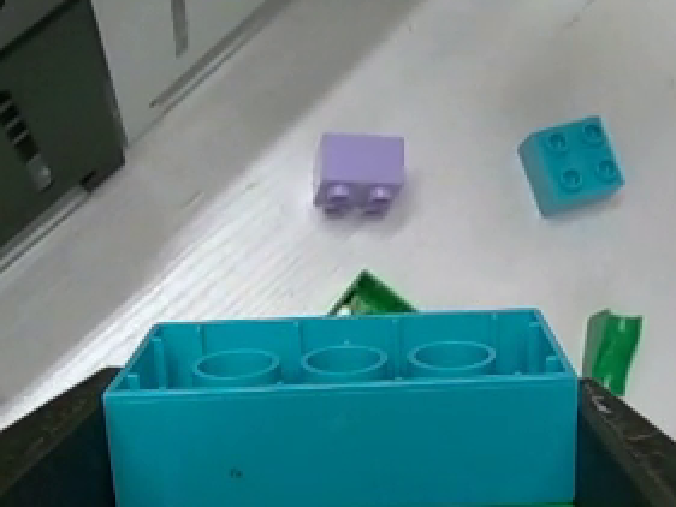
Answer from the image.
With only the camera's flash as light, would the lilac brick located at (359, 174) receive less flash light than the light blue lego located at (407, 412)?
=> Yes
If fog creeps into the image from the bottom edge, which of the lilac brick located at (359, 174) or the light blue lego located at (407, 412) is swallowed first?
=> The light blue lego
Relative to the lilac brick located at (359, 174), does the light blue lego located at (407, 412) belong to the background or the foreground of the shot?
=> The foreground
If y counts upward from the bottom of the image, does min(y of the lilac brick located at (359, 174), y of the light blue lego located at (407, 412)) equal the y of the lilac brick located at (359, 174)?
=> No
